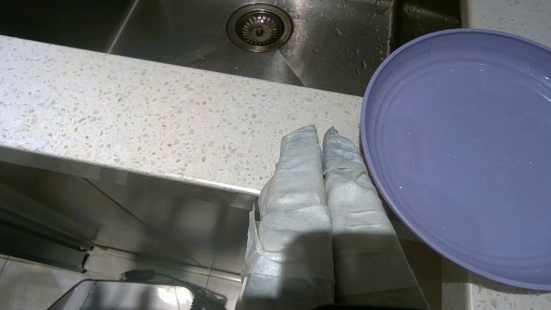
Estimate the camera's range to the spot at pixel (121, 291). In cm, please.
Maybe 75.0 centimeters.
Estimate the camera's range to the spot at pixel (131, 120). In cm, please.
Maybe 26.3 centimeters.
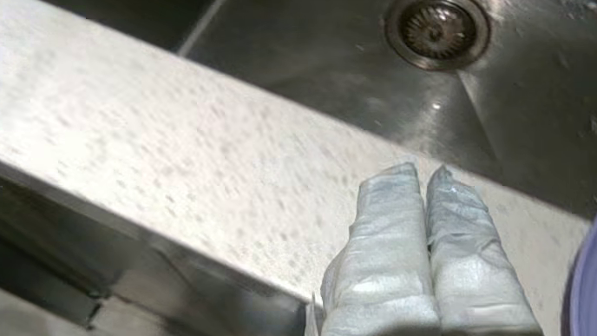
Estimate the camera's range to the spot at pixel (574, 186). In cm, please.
Maybe 50.8 centimeters.
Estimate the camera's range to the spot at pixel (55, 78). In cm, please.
Maybe 33.8 centimeters.
